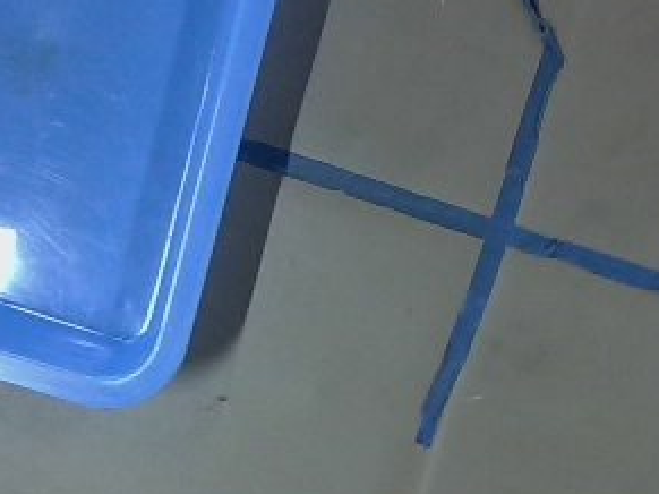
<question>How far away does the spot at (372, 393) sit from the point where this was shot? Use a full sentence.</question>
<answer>Looking through the camera, the spot at (372, 393) is about 18.4 inches away.</answer>
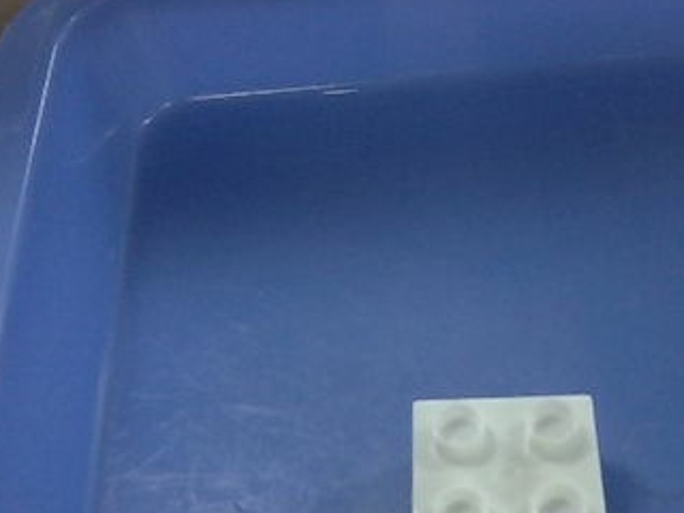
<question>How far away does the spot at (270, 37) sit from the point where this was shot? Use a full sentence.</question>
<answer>Looking through the camera, the spot at (270, 37) is about 10.1 inches away.</answer>
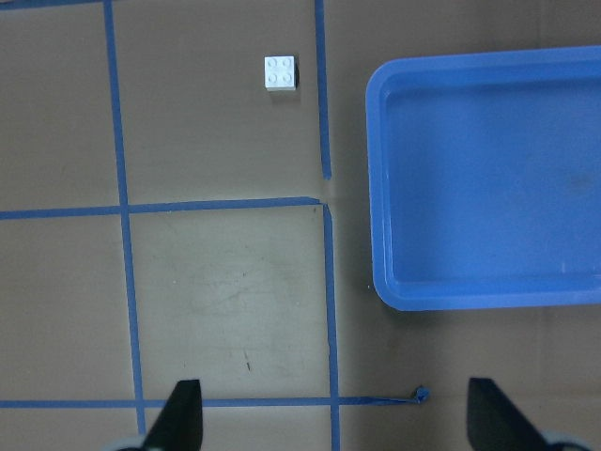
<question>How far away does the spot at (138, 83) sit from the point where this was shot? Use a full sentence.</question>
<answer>Looking through the camera, the spot at (138, 83) is about 19.9 inches away.</answer>
